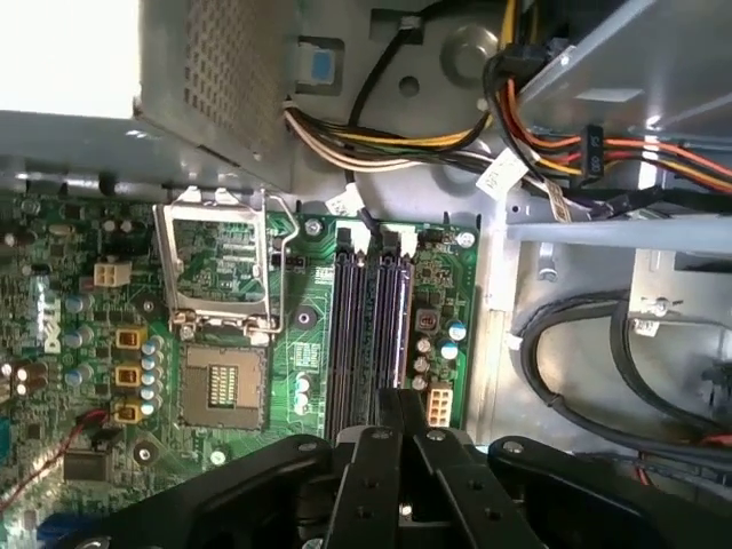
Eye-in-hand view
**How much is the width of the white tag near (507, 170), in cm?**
1.3 centimeters

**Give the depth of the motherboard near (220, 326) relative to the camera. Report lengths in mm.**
216 millimeters

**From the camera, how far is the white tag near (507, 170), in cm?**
18.7 centimeters

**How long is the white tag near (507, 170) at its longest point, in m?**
0.019 meters

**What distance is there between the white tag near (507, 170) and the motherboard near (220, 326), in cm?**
14.8 centimeters

